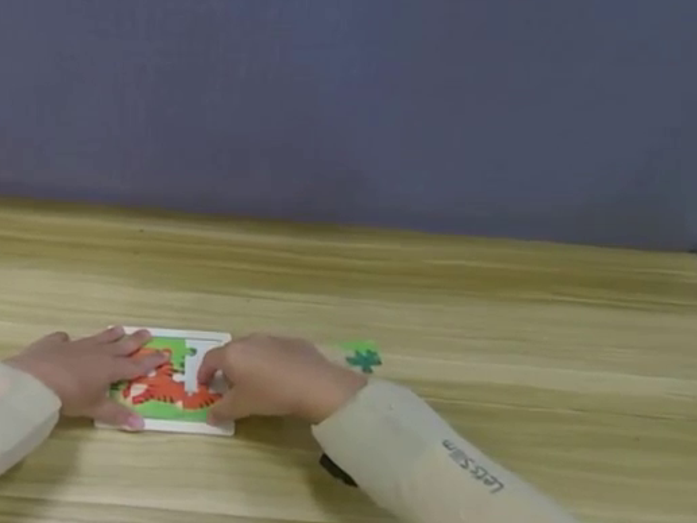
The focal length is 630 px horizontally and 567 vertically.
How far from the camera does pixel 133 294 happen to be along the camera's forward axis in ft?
1.819

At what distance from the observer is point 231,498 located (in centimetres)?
43.5

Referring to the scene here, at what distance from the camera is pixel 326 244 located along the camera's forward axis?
663mm

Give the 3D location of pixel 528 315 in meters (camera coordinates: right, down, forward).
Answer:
(0.162, 0.059, 0.673)

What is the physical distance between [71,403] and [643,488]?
43.2 centimetres

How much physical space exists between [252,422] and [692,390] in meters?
0.382

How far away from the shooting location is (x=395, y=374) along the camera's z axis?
57.0 cm

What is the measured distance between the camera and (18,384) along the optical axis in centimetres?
34.0

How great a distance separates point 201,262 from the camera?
60.3 cm

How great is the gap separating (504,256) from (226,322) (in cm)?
31.4

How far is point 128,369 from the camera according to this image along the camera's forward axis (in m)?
0.468

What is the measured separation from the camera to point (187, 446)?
45.5 centimetres

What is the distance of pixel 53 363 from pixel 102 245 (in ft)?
0.712

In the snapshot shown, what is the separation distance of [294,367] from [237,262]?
0.723ft

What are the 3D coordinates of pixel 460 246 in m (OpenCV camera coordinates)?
(0.108, -0.015, 0.717)

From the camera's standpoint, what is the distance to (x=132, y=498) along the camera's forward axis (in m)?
0.410

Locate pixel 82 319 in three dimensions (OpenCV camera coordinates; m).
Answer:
(-0.229, 0.055, 0.517)
